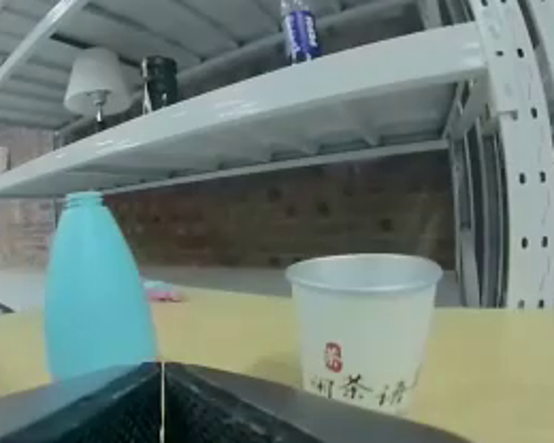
**How far would I have to move to get from the surface at 124,211 to the surface at 15,5 in a straight line?
1) 0.3 m
2) 0.6 m
3) 1.1 m**
3) 1.1 m

**Between the surface at 124,211 and the surface at 220,67, which is further from where the shot was taken?
1) the surface at 124,211
2) the surface at 220,67**
1) the surface at 124,211

**Please tell me the depth of the surface at 414,133 as seen from the camera.
1) 0.8 m
2) 1.1 m
3) 0.4 m
4) 0.6 m**
1) 0.8 m

**How much is the distance from the surface at 58,113 to the surface at 133,186?
1) 0.6 m
2) 0.3 m**
1) 0.6 m

**How far from the camera would you say the surface at 15,5 is?
1) 0.4 m
2) 0.9 m
3) 0.2 m
4) 0.1 m**
2) 0.9 m

**Camera-to-surface at 58,113 range?
1) 1.3 m
2) 4.7 m
3) 2.4 m**
1) 1.3 m

